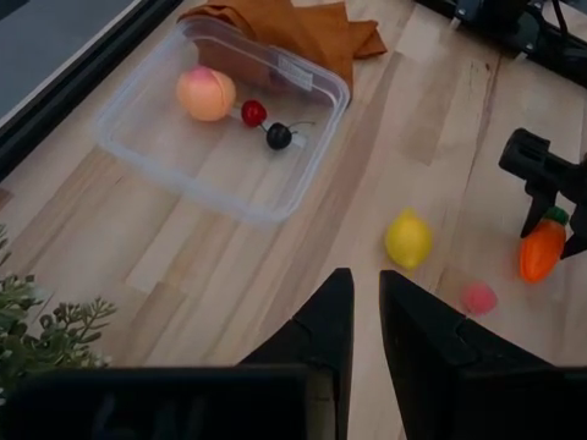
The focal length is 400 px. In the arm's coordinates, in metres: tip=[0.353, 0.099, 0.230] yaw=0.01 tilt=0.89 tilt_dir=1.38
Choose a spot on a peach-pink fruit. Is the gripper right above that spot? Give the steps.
Peach-pink fruit: at (207, 92)
Where the gripper would land: (275, 393)
Offset right in the picture ≈ -0.085 m
Offset up in the picture ≈ 0.242 m
Picture right, in the arm's axes = (cos(yaw), sin(yaw)) = (cos(0.01), sin(0.01)) = (1.000, 0.010)
Picture up, in the arm's axes = (-sin(yaw), cos(yaw)) = (-0.010, 1.000)
Move = offset right * picture right + offset up * picture up = -0.085 * (1.000, 0.010) + 0.242 * (-0.010, 1.000) = (-0.087, 0.241) m
New position = tip + move = (0.353, 0.099) + (-0.087, 0.241) = (0.266, 0.340) m
Length of the move = sqrt((-0.087)^2 + 0.241^2) = 0.256 m
Lined up (within 0.02 m)? 0.256 >= 0.02, so no
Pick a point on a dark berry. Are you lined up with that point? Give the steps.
Dark berry: at (279, 136)
Where the gripper would land: (275, 393)
Offset right in the picture ≈ -0.016 m
Offset up in the picture ≈ 0.228 m
Picture right, in the arm's axes = (cos(yaw), sin(yaw)) = (cos(0.01), sin(0.01)) = (1.000, 0.010)
Picture up, in the arm's axes = (-sin(yaw), cos(yaw)) = (-0.010, 1.000)
Move = offset right * picture right + offset up * picture up = -0.016 * (1.000, 0.010) + 0.228 * (-0.010, 1.000) = (-0.018, 0.228) m
New position = tip + move = (0.353, 0.099) + (-0.018, 0.228) = (0.335, 0.327) m
Length of the move = sqrt((-0.018)^2 + 0.228^2) = 0.229 m
Lined up (within 0.02 m)? 0.229 >= 0.02, so no
